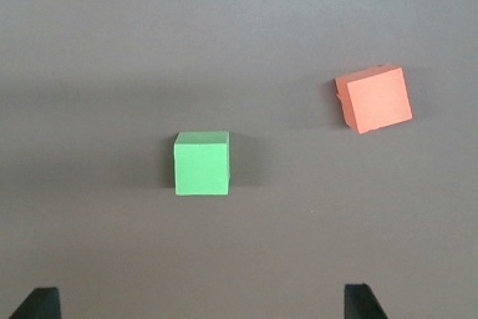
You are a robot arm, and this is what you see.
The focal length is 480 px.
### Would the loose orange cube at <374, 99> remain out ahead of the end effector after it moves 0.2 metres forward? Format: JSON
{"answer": true}

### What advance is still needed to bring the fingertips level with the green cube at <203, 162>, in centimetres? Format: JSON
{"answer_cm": 37.1}

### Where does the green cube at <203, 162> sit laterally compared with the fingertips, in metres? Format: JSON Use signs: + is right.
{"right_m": -0.021}

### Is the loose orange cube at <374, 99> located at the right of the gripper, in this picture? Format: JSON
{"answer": true}

